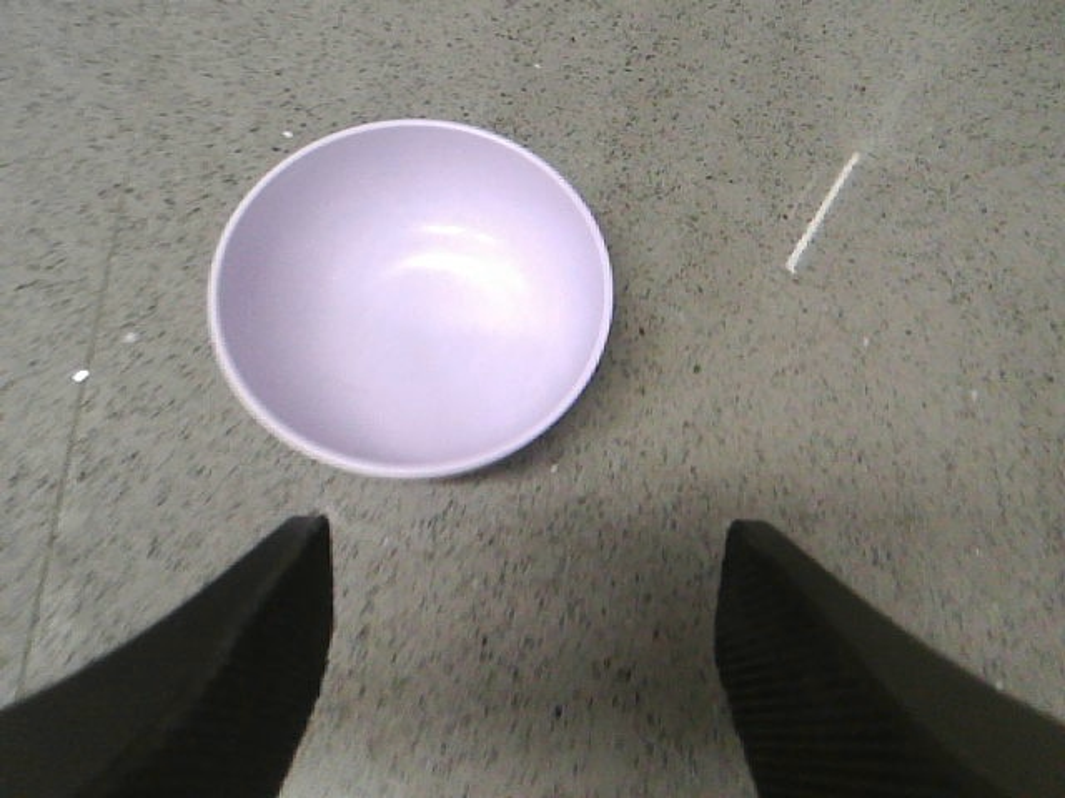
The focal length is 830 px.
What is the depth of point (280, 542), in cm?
10.5
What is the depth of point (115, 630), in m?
0.28
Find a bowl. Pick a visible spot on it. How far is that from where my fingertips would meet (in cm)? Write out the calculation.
Where the fingertips would meet: pixel (533, 578), depth: about 12.0 cm
Bowl: pixel (411, 291), depth: about 32.4 cm
Forward = object depth - fingertip depth = 32.4 - 12.0 = 20.4 cm
Right of the fingertips: about -4.8 cm
Down from the fingertips: about -6.2 cm
Straight-line distance = sqrt(forward^2 + right^2 + down^2) = sqrt(20.4^2 + (-4.8)^2 + (-6.2)^2) = 21.9 cm
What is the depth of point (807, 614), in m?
0.09
